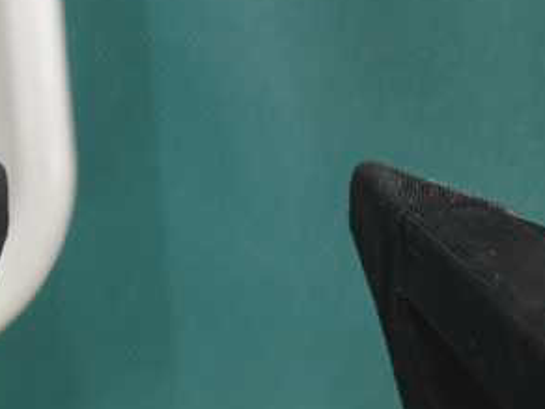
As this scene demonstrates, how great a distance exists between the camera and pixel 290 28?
240mm

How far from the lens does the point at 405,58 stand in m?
0.241

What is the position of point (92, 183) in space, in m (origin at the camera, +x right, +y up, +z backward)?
(-0.036, 0.004, -0.240)

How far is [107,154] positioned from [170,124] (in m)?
0.014

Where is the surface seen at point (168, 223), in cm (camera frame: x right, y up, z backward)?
(-2.1, -0.4, -24.0)

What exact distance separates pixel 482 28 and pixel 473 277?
131 mm

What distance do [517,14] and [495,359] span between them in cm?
13.9

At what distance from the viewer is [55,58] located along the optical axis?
0.658ft

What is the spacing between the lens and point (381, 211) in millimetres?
155

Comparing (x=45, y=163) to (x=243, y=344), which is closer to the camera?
(x=45, y=163)

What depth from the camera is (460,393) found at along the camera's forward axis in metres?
0.136

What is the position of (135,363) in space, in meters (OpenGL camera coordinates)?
(-0.028, -0.032, -0.240)

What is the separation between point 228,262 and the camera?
240mm

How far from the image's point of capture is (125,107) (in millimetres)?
240

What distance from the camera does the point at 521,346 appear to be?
10.8 cm

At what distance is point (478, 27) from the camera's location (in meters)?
0.241

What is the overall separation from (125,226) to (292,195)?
3.4 centimetres

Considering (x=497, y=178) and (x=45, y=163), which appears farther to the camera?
(x=497, y=178)

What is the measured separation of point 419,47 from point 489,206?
0.345 feet

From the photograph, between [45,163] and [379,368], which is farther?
[379,368]

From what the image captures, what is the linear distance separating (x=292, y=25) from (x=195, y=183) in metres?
0.038
